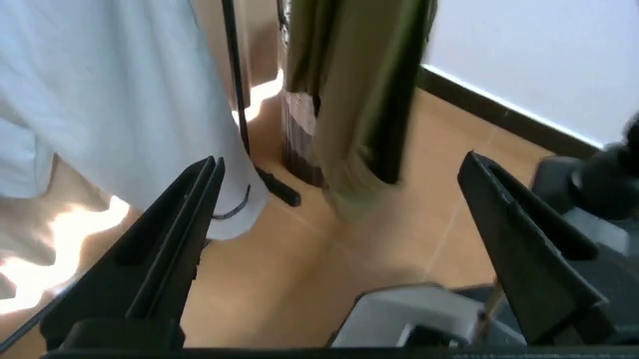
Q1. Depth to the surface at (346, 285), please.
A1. It's roughly 0.843 m from the lens.

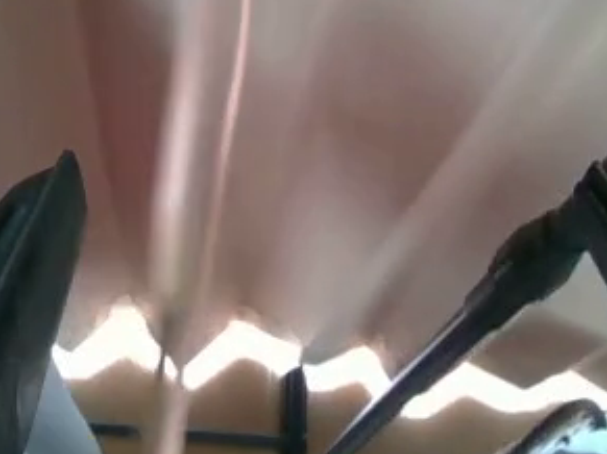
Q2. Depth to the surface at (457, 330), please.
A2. It's roughly 0.408 m from the lens.

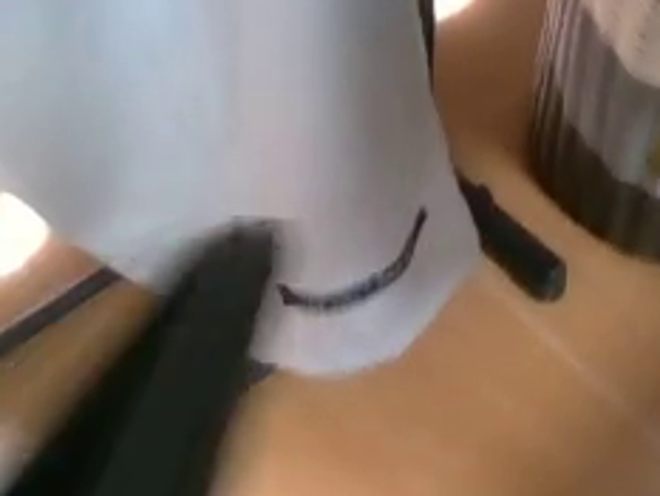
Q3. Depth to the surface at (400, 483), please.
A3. It's roughly 0.766 m from the lens.

